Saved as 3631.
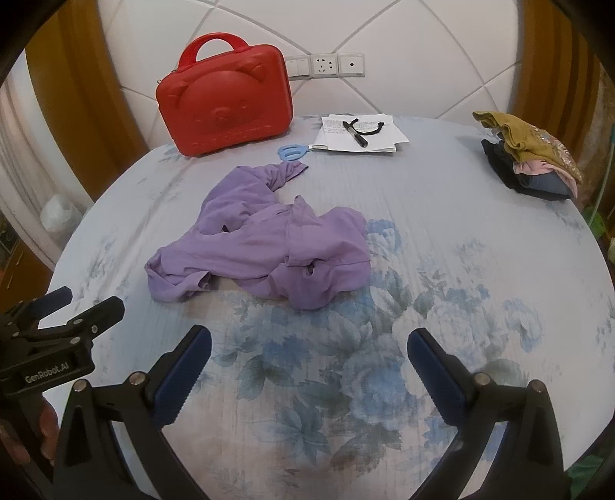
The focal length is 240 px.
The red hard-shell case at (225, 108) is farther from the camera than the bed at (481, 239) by 11 centimeters.
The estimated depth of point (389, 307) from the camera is 25 centimeters.
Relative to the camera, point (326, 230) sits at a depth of 27 centimeters.
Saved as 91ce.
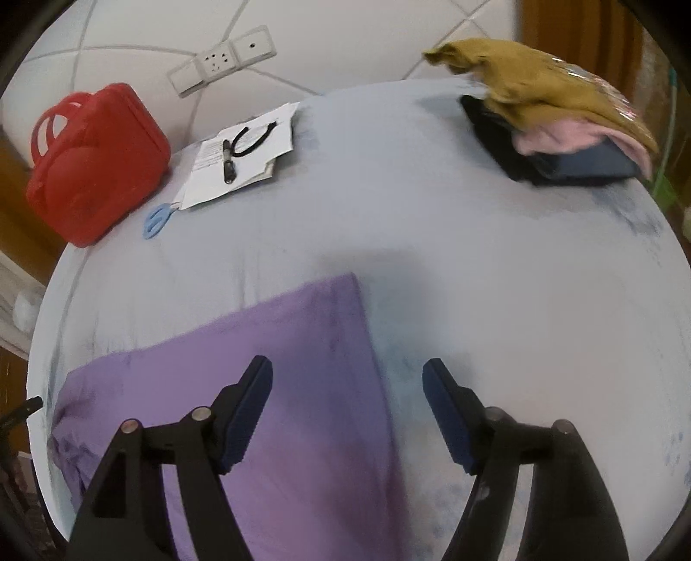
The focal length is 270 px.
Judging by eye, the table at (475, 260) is 20 centimeters from the camera.
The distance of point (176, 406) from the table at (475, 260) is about 29 centimeters.
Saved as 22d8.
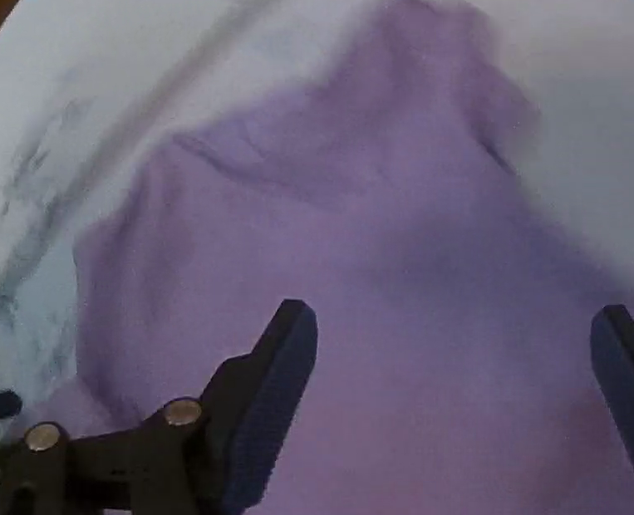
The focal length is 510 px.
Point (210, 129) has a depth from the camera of 28 centimeters.
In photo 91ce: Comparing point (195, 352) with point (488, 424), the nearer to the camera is point (488, 424).
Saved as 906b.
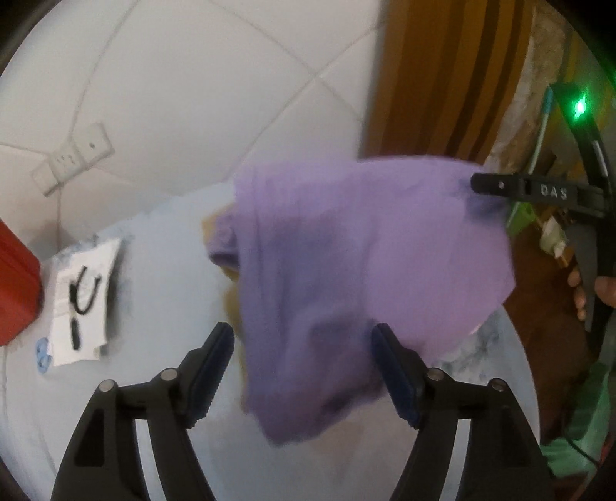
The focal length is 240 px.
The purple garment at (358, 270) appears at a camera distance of 12 centimeters.
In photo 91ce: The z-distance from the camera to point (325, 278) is 22 centimeters.
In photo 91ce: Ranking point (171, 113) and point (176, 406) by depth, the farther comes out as point (171, 113).
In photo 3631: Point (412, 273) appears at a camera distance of 27 centimeters.
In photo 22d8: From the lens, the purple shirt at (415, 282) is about 20 centimeters away.
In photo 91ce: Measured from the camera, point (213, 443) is 6 centimeters away.
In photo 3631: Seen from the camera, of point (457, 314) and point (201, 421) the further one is point (457, 314).
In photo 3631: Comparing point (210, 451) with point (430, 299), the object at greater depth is point (430, 299).
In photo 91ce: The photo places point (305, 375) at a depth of 19 centimeters.
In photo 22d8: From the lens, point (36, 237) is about 32 centimeters away.
